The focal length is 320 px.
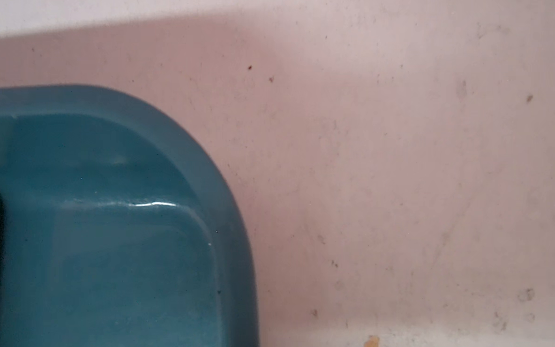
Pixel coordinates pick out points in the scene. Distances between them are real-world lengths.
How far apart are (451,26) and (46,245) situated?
204 mm

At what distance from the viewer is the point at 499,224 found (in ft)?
0.451

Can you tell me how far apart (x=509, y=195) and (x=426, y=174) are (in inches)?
1.30

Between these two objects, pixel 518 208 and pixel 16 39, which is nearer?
pixel 518 208

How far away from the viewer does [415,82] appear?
0.147 m

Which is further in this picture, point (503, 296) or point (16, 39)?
point (16, 39)

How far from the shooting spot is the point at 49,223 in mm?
136

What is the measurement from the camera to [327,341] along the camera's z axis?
134 millimetres

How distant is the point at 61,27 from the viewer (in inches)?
6.29

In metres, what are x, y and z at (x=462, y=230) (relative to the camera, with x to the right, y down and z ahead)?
(0.076, 0.023, 0.138)

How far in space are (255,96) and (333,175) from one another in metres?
0.049

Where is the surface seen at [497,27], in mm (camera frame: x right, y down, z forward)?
(92, -56, 149)

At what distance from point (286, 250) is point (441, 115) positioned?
8.6 centimetres

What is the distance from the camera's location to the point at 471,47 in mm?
149

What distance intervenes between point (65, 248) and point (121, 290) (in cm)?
3.2

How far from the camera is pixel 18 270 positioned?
0.135 metres

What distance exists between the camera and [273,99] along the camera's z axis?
149mm

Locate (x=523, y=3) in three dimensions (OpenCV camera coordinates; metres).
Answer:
(0.103, -0.066, 0.151)

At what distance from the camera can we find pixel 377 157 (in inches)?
5.65

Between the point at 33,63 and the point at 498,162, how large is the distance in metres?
0.224
